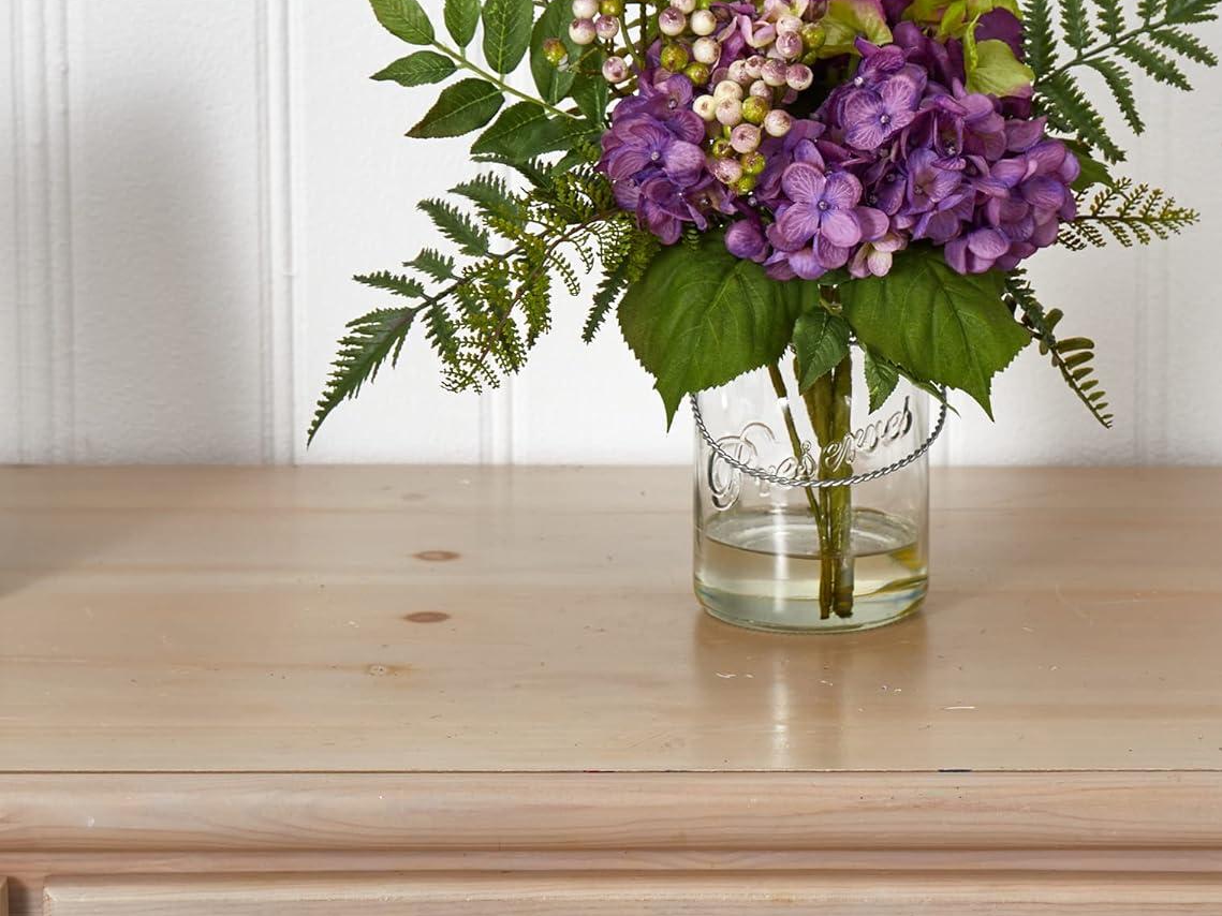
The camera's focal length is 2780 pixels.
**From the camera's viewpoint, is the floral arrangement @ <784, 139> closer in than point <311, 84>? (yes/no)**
yes

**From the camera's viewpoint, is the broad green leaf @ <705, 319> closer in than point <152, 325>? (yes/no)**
yes

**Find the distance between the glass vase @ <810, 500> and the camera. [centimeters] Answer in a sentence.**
The depth of the glass vase @ <810, 500> is 107.6 cm.

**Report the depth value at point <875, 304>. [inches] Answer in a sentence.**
The z-distance from the camera to point <875, 304> is 39.6 in.

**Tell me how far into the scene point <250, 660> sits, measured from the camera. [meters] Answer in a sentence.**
Looking through the camera, point <250, 660> is about 1.041 m away.

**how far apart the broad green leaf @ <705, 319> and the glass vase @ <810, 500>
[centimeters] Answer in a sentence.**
The glass vase @ <810, 500> lies at a distance from the broad green leaf @ <705, 319> of about 11.4 cm.

